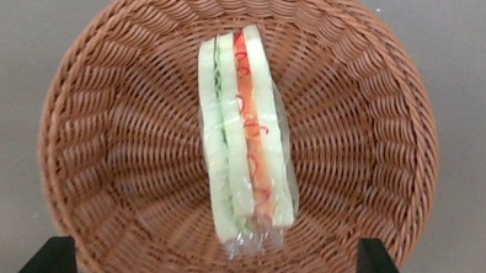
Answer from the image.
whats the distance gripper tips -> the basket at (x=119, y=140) 0.249 meters.
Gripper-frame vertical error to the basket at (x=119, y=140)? Down by 0.025 meters.
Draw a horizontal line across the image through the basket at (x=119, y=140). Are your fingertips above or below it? Below.
